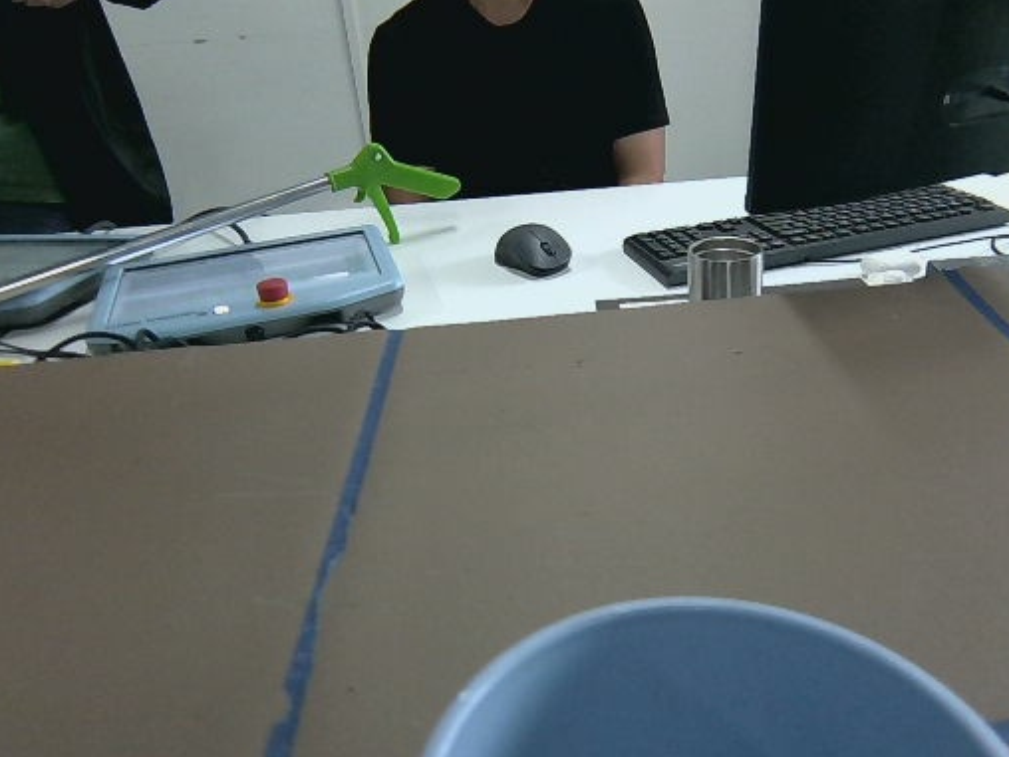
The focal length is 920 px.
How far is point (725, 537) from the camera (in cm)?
41.5
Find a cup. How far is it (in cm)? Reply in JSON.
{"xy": [723, 265], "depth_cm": 68.5}
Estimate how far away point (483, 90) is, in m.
1.423
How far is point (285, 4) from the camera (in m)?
2.265
